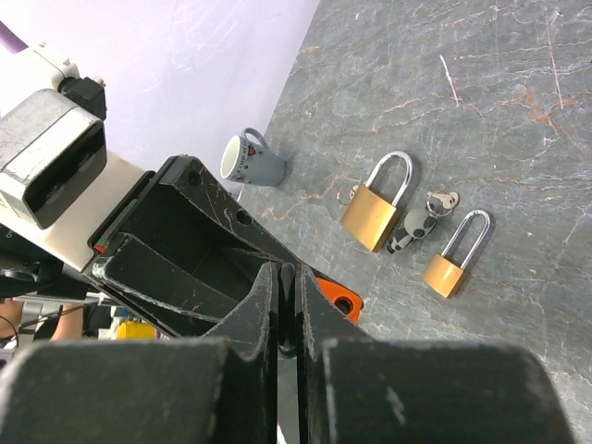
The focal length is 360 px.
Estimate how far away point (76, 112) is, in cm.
13.4
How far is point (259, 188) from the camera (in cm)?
65.4
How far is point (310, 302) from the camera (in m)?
0.10
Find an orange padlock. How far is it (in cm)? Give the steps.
Position in the image: (342, 296)
Endpoints: (325, 279), (360, 313)
Apparent size = sqrt((360 - 325)^2 + (313 - 279)^2) = 49 px
Actual size ≈ 2.5 cm
Distance = focal length * actual size / apparent size = 360 * 2.5 / 49 = 18.4 cm
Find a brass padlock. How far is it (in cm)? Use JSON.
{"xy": [371, 217], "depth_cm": 37.0}
